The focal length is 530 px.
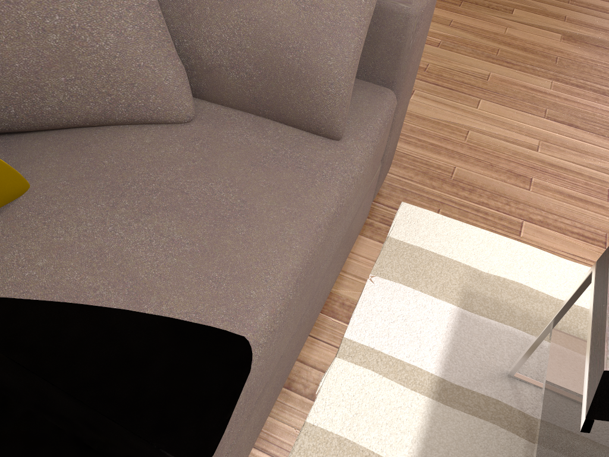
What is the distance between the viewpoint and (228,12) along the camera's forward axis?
1.10 meters

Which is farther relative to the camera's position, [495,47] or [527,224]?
[495,47]

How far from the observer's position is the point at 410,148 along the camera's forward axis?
2.10 metres

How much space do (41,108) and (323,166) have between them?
58 cm

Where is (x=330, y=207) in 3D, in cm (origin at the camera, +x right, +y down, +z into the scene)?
(5, -4, 109)

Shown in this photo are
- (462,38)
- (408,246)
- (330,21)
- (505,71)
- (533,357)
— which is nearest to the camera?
(330,21)

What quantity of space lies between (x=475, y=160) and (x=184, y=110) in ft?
4.36

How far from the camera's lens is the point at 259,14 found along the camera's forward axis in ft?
3.59

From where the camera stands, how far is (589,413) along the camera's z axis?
0.87 metres

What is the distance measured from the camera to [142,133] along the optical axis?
1.13 meters

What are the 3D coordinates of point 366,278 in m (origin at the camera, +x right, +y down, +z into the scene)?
(0.19, 0.16, 1.65)

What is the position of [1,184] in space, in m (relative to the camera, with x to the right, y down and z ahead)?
(-0.54, -0.08, 0.94)

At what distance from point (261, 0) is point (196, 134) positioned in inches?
12.2

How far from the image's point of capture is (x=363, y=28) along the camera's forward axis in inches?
43.9

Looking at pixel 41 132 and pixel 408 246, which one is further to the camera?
pixel 408 246

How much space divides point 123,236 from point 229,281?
0.70ft

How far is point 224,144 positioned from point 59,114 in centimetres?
33

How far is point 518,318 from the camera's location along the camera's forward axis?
159 centimetres

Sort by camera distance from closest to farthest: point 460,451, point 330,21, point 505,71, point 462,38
point 330,21 → point 460,451 → point 505,71 → point 462,38

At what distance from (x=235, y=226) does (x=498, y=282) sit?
1.02 meters

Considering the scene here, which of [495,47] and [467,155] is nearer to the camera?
[467,155]

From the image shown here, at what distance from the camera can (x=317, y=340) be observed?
4.90ft

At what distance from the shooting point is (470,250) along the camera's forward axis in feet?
5.78
